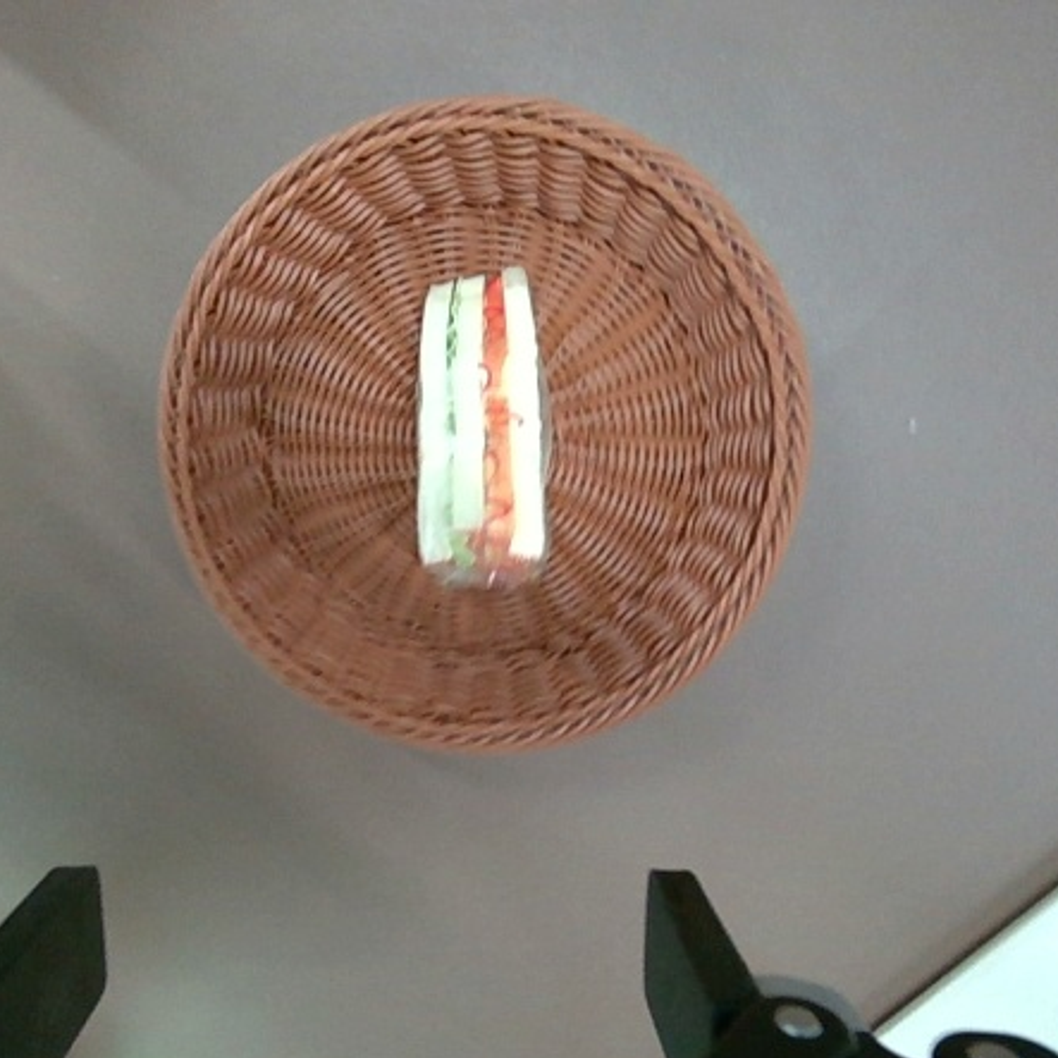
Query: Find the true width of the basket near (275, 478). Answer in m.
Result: It measures about 0.291 m.
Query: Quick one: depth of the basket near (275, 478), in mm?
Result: Maybe 473 mm.
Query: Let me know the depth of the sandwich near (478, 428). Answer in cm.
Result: 37.3 cm, roughly.
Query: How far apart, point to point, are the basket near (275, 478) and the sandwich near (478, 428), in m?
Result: I'd say 0.142 m.
